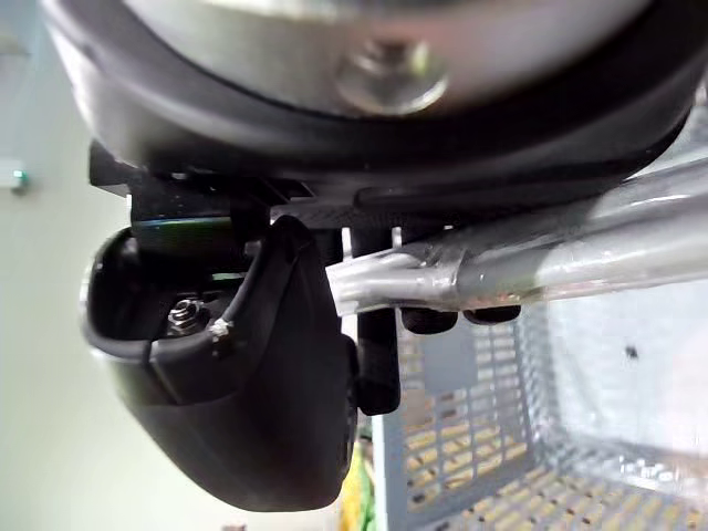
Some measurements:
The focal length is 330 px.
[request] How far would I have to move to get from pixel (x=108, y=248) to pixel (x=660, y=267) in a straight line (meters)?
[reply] 0.101 m.
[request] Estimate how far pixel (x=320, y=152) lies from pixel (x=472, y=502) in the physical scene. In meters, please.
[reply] 0.307 m.
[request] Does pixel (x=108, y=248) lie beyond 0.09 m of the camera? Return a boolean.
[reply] False
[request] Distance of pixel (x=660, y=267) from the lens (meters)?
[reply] 0.060 m.
